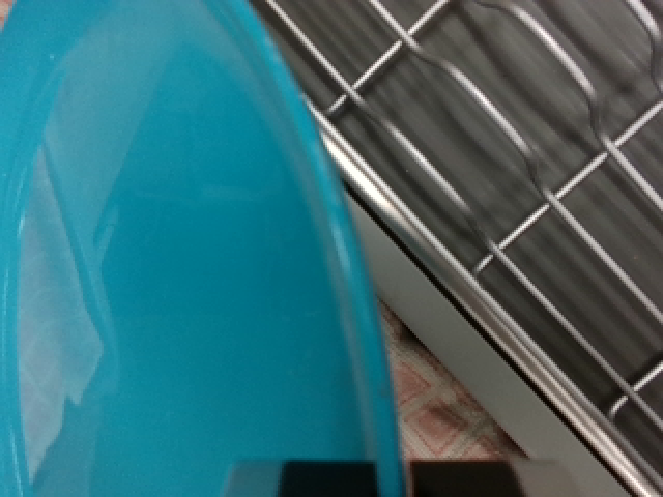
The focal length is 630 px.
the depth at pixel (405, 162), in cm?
28.5 centimetres
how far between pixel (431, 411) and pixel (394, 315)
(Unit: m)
0.039 metres
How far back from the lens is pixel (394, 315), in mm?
222 millimetres
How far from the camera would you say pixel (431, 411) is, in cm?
23.0 centimetres
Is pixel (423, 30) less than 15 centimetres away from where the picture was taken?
No
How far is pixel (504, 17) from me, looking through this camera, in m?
0.278 metres
